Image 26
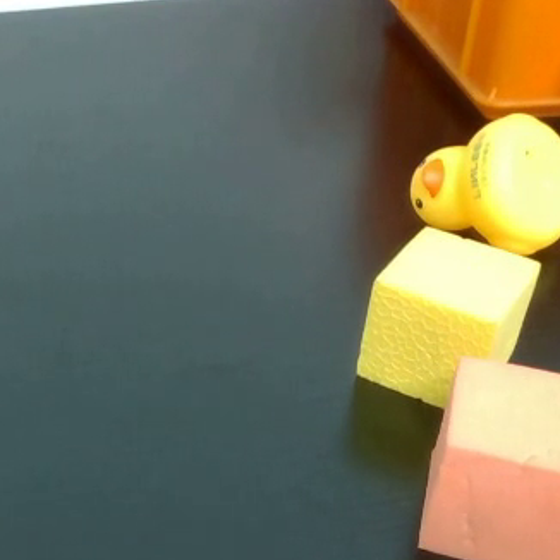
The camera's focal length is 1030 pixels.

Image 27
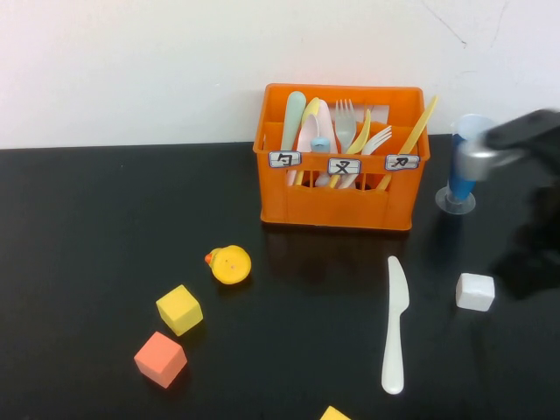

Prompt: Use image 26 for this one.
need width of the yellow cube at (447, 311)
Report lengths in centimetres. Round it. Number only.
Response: 4

